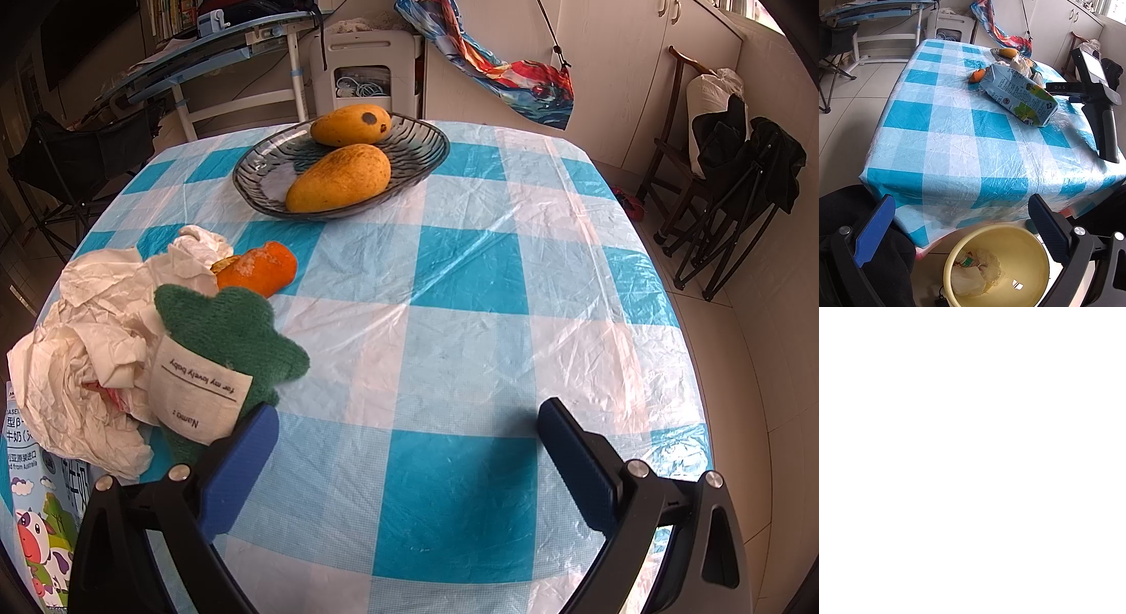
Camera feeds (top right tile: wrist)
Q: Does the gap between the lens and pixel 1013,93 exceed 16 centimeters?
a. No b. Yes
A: b
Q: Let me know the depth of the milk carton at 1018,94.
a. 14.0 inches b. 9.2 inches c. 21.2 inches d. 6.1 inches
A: b
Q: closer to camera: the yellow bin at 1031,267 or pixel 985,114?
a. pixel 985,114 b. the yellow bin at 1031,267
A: a
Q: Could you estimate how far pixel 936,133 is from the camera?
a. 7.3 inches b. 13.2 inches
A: a
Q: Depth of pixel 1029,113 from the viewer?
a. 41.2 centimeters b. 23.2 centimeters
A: b
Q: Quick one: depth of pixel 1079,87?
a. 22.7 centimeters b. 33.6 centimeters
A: a
